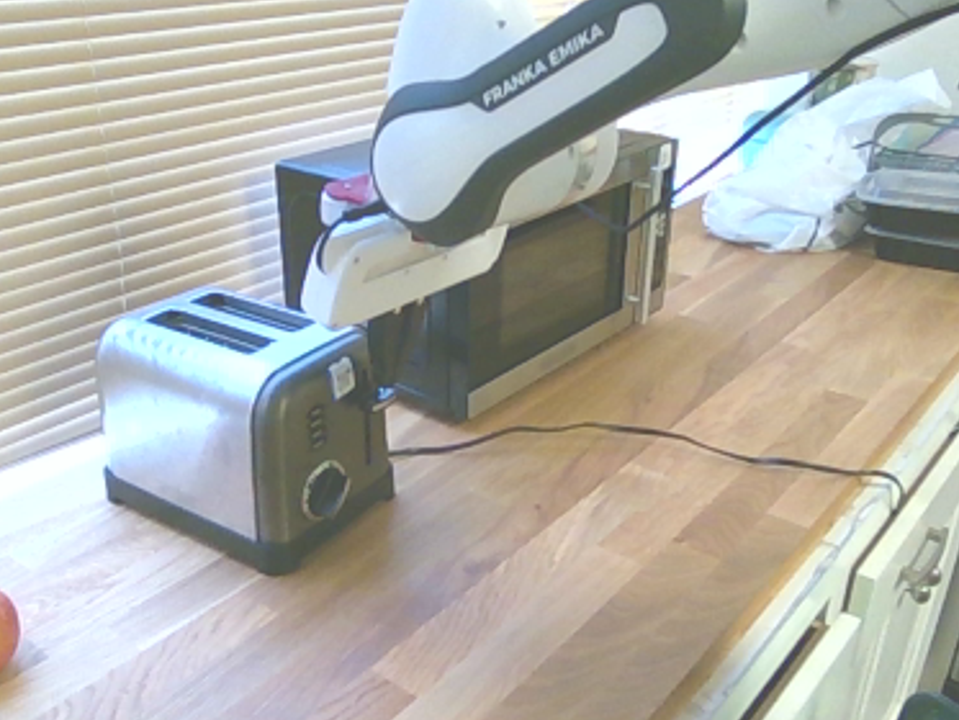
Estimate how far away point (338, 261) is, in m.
0.749
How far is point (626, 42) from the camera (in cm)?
52.5
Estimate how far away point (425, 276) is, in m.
0.833
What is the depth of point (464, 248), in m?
0.852
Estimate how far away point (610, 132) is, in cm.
68.6
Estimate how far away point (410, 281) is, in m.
0.820
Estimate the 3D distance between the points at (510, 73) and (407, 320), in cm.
32.4
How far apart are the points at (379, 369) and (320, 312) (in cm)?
12.9
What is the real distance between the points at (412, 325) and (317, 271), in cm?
13.3
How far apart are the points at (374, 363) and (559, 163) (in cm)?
29.6
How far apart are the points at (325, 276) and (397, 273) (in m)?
0.067
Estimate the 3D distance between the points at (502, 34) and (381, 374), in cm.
31.6
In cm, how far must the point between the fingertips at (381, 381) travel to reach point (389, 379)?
1.7
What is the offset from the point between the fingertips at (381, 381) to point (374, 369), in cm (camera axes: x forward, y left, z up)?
-1.4, 0.6, 1.1
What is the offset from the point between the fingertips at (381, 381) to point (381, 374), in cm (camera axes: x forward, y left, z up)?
-1.9, -0.1, 0.6
